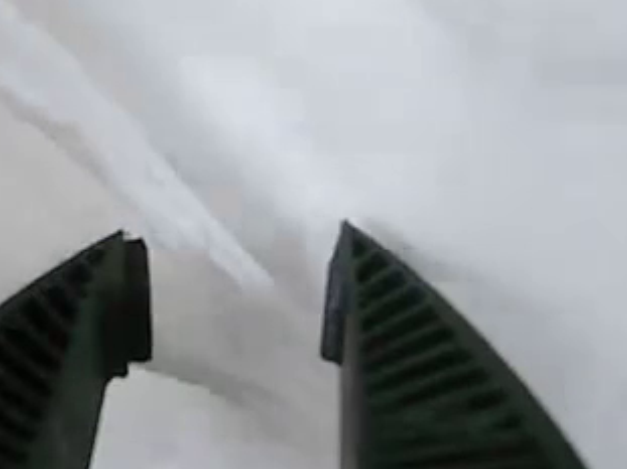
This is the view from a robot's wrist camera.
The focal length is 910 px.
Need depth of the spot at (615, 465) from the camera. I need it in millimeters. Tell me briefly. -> 168 mm from the camera.
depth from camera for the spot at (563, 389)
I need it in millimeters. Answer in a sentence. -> It's about 157 mm away.
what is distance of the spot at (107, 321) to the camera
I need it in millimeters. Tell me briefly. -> Somewhere near 121 mm.
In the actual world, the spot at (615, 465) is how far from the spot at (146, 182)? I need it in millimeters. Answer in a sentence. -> It comes to 93 mm.
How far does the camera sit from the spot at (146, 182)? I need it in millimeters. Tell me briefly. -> Depth: 140 mm.
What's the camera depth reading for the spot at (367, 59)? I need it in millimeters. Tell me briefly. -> 128 mm, roughly.
